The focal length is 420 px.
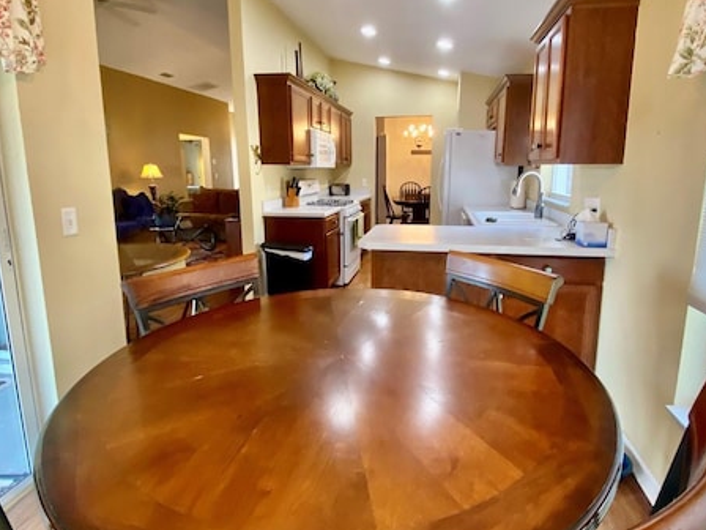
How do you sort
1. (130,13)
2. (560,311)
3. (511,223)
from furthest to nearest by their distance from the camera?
1. (130,13)
2. (511,223)
3. (560,311)

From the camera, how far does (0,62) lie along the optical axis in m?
1.73

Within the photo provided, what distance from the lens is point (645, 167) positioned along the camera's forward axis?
6.09 feet

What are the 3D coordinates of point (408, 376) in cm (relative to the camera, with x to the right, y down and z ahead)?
(14, 28, 108)

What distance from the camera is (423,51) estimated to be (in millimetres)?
4835

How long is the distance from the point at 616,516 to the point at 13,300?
2.72m

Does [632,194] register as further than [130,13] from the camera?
No

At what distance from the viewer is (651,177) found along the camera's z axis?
181 centimetres

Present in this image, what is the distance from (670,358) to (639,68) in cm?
135

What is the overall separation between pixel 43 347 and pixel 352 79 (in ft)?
19.0

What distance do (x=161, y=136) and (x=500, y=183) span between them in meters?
6.14

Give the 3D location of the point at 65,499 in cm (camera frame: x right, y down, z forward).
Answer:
(-46, 37, 73)

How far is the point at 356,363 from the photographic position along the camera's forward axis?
3.78ft

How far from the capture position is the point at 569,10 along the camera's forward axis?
1.96 meters

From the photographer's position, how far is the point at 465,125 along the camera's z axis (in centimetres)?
586

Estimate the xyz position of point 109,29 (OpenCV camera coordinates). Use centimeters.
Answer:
(-294, -288, 511)

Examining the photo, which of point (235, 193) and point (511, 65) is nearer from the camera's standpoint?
point (511, 65)

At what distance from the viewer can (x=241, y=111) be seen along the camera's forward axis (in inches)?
148

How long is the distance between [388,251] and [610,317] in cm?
126

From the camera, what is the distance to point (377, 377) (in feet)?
3.52

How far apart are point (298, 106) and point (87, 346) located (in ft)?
9.46

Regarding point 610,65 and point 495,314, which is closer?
point 495,314

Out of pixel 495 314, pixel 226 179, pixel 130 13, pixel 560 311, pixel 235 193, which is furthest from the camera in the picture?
pixel 226 179
